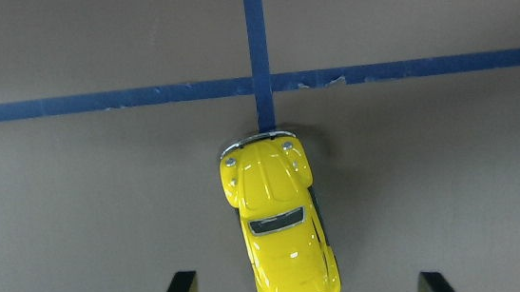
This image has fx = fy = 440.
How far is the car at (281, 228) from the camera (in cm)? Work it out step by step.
Actual size ≈ 3.9 cm
Edges: (244, 241), (320, 216)
Size in pixels = √((320 − 244)² + (241 − 216)²) = 80 px
Distance = focal length × actual size ÷ size in pixels = 440 × 3.9 ÷ 80 = 21.4 cm
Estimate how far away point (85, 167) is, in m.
0.242
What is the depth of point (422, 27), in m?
0.239
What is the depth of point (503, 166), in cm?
25.5
